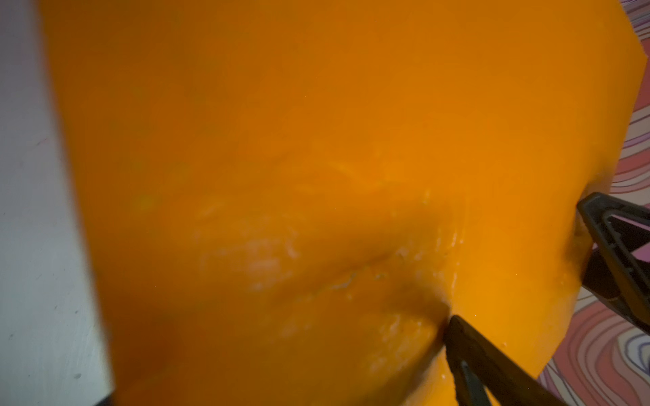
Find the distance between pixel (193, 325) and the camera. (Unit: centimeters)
7 cm or so.
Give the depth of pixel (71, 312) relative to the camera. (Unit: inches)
That's 9 in.
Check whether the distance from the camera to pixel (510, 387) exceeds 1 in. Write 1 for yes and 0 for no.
1
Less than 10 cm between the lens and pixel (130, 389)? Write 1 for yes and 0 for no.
1
